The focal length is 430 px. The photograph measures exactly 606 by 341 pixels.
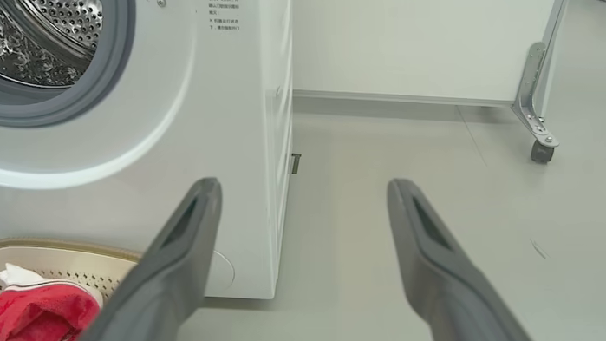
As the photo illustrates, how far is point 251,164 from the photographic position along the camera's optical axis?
48.6 centimetres

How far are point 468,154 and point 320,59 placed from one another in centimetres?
42.8

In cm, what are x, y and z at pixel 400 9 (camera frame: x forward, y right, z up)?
(98.8, 22.2, 36.9)

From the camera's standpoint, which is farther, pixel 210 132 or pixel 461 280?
pixel 210 132

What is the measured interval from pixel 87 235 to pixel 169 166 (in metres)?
0.171

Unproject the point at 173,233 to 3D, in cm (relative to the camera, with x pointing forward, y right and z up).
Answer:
(9.3, -2.9, -1.4)

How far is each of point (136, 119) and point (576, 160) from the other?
98.8cm

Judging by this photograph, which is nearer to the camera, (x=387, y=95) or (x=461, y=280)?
(x=461, y=280)

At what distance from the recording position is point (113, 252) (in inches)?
20.95

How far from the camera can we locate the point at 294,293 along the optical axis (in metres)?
0.669

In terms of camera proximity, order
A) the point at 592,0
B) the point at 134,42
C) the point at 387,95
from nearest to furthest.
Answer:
the point at 134,42 → the point at 387,95 → the point at 592,0

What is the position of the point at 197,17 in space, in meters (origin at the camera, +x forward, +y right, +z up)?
(0.399, -0.100, 0.144)

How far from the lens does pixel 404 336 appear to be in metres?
0.606

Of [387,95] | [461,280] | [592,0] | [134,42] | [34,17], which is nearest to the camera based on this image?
[461,280]

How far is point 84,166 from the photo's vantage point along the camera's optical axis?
0.507m

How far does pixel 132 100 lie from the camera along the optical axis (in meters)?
0.465

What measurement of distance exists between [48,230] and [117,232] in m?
0.097

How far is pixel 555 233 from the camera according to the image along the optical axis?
2.598 feet

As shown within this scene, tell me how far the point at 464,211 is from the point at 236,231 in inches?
20.02

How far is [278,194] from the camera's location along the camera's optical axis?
2.011 ft

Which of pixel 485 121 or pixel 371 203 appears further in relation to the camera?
pixel 485 121

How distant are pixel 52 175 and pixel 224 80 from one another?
26.2 cm

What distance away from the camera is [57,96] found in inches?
18.18
